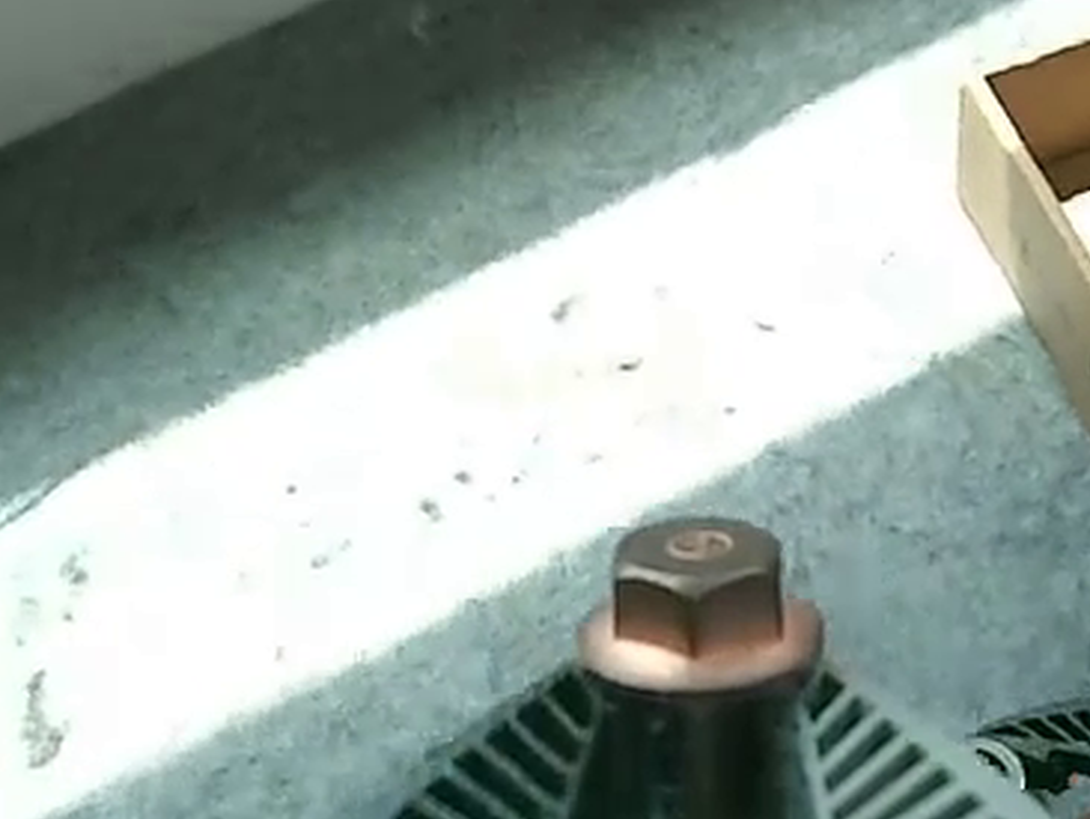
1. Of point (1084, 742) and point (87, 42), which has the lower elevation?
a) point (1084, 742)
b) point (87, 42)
b
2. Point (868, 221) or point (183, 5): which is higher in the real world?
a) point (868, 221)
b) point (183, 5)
b
